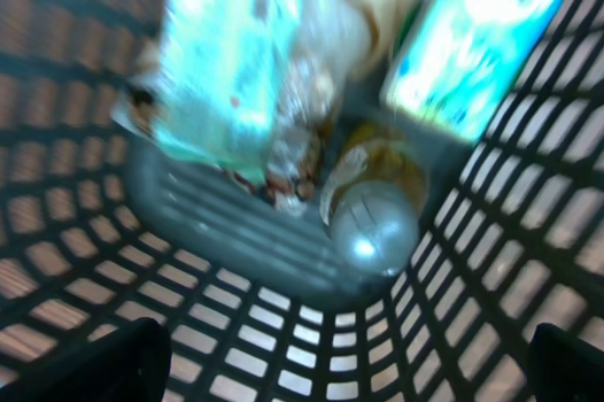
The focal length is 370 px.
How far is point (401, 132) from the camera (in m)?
0.279
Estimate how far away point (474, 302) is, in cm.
19.1
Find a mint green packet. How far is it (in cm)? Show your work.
Pixel: (226, 40)
Edge pixels: (160, 65), (278, 92)
Span in the image = √((278 - 160)² + (92 - 65)²) = 121 px
Physical span ≈ 6.8 cm
Depth = focal length · physical span / span in the image = 370 · 6.8 / 121 = 20.8 cm
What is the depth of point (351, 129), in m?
0.279
